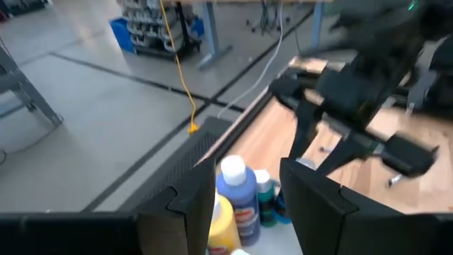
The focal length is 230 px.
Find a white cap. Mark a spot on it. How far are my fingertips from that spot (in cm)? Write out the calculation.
Where the fingertips would meet: pixel (249, 169), depth ≈ 11.0 cm
White cap: pixel (231, 163), depth ≈ 26.0 cm
Forward = object depth - fingertip depth = 26.0 - 11.0 = 15.0 cm
Right of the fingertips ≈ -0.6 cm
Down from the fingertips ≈ 2.0 cm
Distance = sqrt(forward^2 + right^2 + down^2) = sqrt(15.0^2 + (-0.6)^2 + 2.0^2) = 15.1 cm
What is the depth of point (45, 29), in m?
4.763
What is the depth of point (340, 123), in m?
0.264
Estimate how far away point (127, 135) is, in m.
1.964
